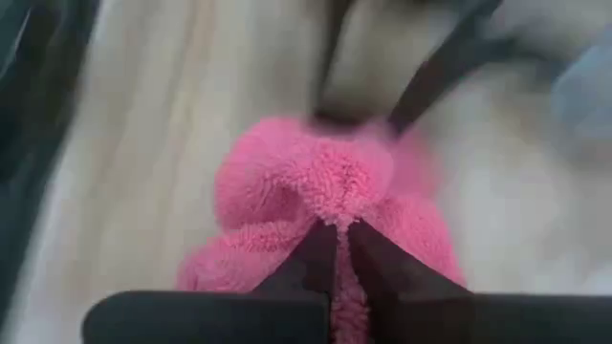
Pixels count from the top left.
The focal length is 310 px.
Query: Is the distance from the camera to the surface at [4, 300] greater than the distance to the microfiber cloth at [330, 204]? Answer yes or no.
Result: yes
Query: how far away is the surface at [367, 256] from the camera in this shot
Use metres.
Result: 0.073 metres
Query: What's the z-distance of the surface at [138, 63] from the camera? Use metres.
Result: 0.213 metres
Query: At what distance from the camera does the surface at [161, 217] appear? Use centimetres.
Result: 18.2 centimetres
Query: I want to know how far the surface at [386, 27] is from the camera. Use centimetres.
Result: 26.6 centimetres
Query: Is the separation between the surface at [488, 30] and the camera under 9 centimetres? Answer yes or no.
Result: no
